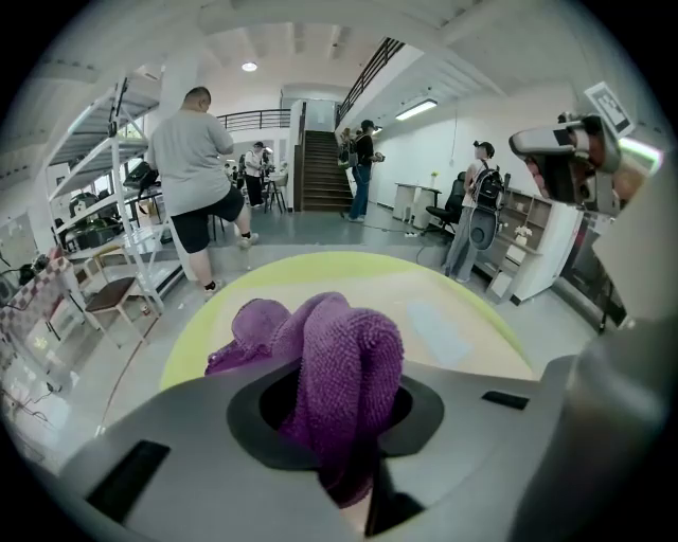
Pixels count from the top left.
What's the camera depth reading for the point at (267, 190)? -> It's roughly 267 cm from the lens.
From this vantage point, how far off is the point at (230, 148)? -> It's about 81 cm away.
Determine whether the point at (350, 126) is positioned farther from the camera than the point at (303, 213). (Y/N) -> Y
Which of the point at (186, 274) and the point at (482, 265) is at the greater distance from the camera? -> Farther: the point at (482, 265)
